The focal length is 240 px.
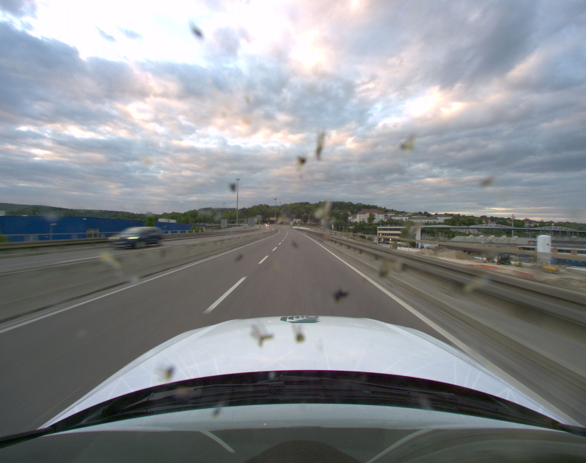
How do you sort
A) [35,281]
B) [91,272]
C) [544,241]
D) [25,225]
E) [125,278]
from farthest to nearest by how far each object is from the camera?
1. [544,241]
2. [25,225]
3. [125,278]
4. [91,272]
5. [35,281]

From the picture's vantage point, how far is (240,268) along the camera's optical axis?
9.10 metres

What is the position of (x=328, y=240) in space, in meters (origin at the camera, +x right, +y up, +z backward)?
(3.60, -0.86, -23.55)

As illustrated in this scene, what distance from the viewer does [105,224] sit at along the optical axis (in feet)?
215

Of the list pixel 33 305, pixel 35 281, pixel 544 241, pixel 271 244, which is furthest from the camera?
pixel 544 241

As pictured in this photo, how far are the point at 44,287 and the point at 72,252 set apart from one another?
12831mm

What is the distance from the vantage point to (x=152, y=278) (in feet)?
24.7

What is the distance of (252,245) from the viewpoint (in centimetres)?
2215

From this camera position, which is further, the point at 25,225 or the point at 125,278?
the point at 25,225

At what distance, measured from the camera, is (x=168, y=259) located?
10.6 m

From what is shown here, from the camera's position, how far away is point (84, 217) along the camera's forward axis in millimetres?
57809

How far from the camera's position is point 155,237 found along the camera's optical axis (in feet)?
62.6

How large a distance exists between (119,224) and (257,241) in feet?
214

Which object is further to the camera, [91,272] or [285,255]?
[285,255]

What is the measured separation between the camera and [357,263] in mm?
9942

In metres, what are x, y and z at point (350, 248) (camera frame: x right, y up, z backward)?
(3.53, -1.02, -14.36)

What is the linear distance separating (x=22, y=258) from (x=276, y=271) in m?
13.8

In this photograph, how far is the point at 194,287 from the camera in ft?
20.8

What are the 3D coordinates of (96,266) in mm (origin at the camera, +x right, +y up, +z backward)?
(-5586, -983, -6874)

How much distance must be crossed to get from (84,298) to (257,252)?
393 inches

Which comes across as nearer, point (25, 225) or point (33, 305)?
point (33, 305)

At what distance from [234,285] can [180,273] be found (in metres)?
2.94

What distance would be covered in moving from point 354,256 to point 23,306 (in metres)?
10.2
